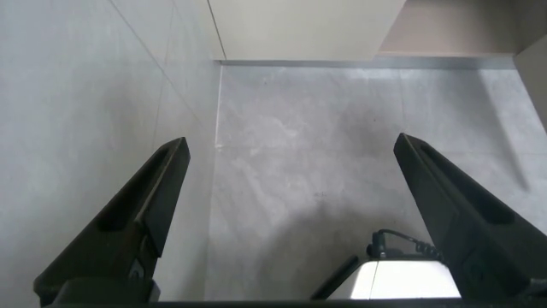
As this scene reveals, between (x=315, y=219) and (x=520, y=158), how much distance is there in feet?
1.985

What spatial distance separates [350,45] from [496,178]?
555mm

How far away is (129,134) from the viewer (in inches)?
13.61

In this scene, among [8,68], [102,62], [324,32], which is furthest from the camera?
[324,32]

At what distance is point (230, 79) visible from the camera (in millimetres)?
840

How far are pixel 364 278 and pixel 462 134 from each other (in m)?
0.570

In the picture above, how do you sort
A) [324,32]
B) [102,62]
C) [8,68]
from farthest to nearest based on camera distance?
[324,32]
[102,62]
[8,68]

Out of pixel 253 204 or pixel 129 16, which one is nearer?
pixel 129 16

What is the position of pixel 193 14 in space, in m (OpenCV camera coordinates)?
(-0.158, -0.280, 0.547)

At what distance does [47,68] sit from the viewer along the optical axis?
21.9 cm

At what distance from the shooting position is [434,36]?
2.404ft

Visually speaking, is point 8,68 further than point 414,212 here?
No

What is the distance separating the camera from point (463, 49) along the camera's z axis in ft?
2.382

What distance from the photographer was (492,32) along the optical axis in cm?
73.4

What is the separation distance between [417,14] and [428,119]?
290 mm

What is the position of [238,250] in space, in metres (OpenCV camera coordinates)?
(-0.095, 0.250, 0.744)

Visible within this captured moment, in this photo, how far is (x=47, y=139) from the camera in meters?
0.220

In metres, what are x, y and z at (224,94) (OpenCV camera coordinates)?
(-0.147, -0.184, 0.829)

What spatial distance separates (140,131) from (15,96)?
0.590 feet

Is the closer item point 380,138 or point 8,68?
point 8,68

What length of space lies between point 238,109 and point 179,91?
32.2cm

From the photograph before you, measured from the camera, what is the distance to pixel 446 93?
2.722 feet

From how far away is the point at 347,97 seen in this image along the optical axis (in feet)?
2.729
